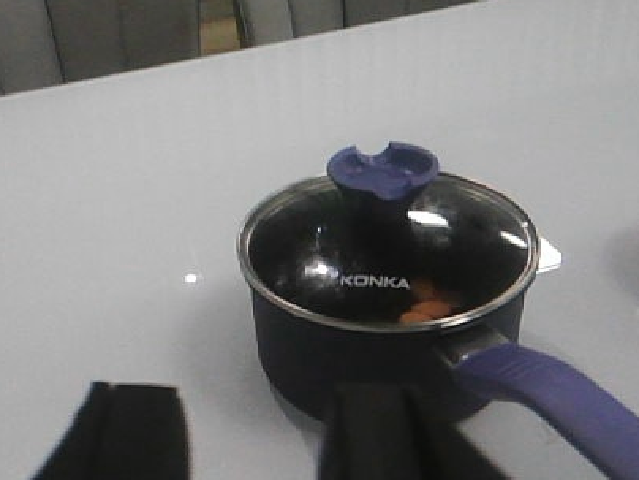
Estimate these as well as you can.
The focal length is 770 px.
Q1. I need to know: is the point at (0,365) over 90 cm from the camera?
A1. Nope

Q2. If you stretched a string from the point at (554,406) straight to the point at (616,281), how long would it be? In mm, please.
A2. Approx. 249 mm

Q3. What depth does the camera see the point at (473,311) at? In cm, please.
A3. Approx. 39.7 cm

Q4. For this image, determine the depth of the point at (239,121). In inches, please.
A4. Approx. 32.2 in

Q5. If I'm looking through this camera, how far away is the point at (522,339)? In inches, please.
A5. Approx. 20.2 in

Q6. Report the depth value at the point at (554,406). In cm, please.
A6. Approx. 34.1 cm

